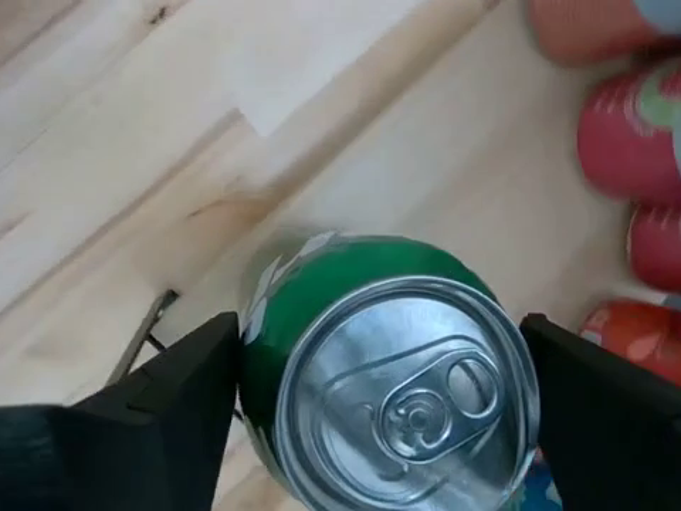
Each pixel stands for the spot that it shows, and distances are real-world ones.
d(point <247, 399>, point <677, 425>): 7 centimeters
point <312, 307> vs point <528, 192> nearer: point <312, 307>
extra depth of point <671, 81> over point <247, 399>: 9 centimeters
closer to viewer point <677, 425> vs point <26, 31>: point <677, 425>
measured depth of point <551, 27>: 20 centimeters
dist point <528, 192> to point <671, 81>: 8 centimeters
